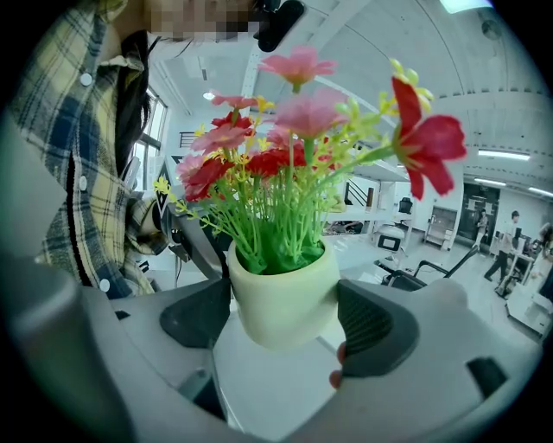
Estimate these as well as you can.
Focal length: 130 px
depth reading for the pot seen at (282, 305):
69 mm
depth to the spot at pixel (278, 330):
72 mm
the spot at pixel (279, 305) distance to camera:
69 mm
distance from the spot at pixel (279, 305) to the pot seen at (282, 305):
2 mm
